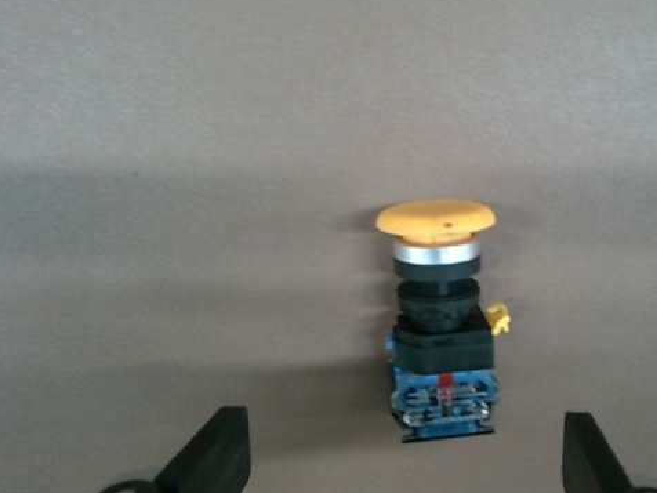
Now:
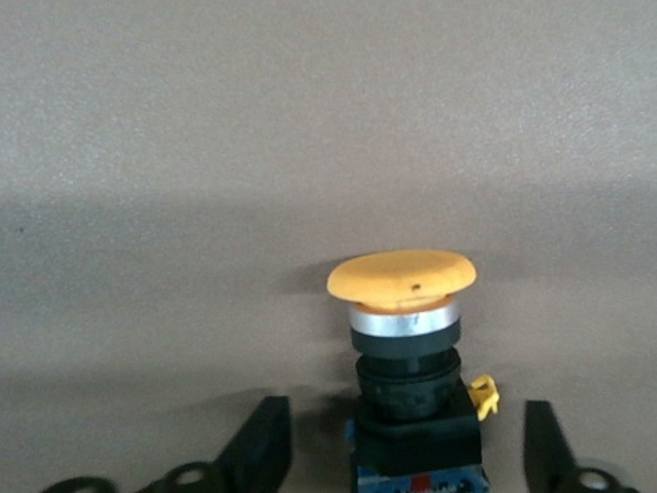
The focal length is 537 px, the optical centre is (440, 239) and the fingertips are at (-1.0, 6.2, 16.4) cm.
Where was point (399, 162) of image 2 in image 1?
[435, 127]
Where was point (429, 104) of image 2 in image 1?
[461, 80]
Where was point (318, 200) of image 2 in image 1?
[368, 158]
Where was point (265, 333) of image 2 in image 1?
[324, 262]
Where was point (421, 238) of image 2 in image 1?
[451, 190]
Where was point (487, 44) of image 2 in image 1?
[511, 31]
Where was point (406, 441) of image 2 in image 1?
[435, 348]
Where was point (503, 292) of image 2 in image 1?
[516, 237]
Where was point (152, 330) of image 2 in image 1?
[233, 258]
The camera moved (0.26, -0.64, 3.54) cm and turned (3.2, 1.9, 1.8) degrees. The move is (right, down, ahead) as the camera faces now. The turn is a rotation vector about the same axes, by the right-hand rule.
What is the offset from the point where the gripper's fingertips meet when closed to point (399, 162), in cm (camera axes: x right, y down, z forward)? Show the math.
In image 1: (435, 127)
Lens distortion: small, but there's too little parallax to triangulate reliably
Depth by eye ≈ 15.5 cm
Right of the camera = (x - centre x) · depth / focal length = (399 - 440) · 15.5 / 537 = -1.2 cm
Down from the camera = (y - centre y) · depth / focal length = (162 - 239) · 15.5 / 537 = -2.2 cm
From the fingertips = (right, down, depth) - fingertips = (-1.2, -2.2, 15.5) - (-1.0, 6.2, 16.4) = (-0.2, -8.4, -0.9) cm
Between the fingers? no
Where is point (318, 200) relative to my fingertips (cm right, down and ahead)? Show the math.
In image 1: (368, 158)
Lens distortion: small
Without the rotation = (368, 158) rotated by (-3.2, -1.9, -1.8) degrees = (348, 191)
Disparity in x = 348 - 318 = 30 px
Pixels from centre = 348 - 440 = -92 px
Depth = (focal length · move right - pixels from centre · move ahead) / disparity = (537 · 0.26 - (-92) · 3.54) / 30 = (139.62 - (-325.68)) / 30 = 465.3 / 30 = 15.5 cm
Right of the camera = (x - centre x) · depth / focal length = (318 - 440) · 15.5 / 537 = -3.5 cm
Down from the camera = (y - centre y) · depth / focal length = (200 - 239) · 15.5 / 537 = -1.1 cm
From the fingertips = (right, down, depth) - fingertips = (-3.5, -1.1, 15.5) - (-1.0, 6.2, 16.4) = (-2.5, -7.3, -0.9) cm
Between the fingers? no
